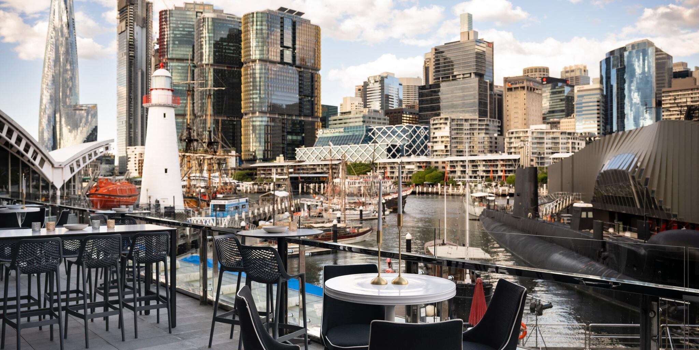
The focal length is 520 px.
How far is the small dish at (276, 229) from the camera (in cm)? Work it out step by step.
Endpoints: (261, 228), (288, 228)
Physical size ~ 26.5 cm
Size in the image = 288 - 261 = 27 px
Depth = focal length * physical size / size in the image = 520 * 26.5 / 27 = 510.4 cm
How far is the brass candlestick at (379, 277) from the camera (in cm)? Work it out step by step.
Endpoints: (380, 229), (373, 284)
Physical size ~ 36.0 cm
Size in the image = sqrt((380 - 373)**2 + (284 - 229)**2) = 55 px
Depth = focal length * physical size / size in the image = 520 * 36.0 / 55 = 340.4 cm
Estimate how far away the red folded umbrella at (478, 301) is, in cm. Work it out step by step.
Endpoints: (481, 278), (473, 326)
Physical size ~ 38.1 cm
Size in the image = sqrt((481 - 473)**2 + (326 - 278)**2) = 49 px
Depth = focal length * physical size / size in the image = 520 * 38.1 / 49 = 404.3 cm
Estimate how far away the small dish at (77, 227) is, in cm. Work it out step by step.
Endpoints: (63, 226), (88, 226)
Physical size ~ 28.3 cm
Size in the image = 88 - 63 = 25 px
Depth = focal length * physical size / size in the image = 520 * 28.3 / 25 = 588.6 cm
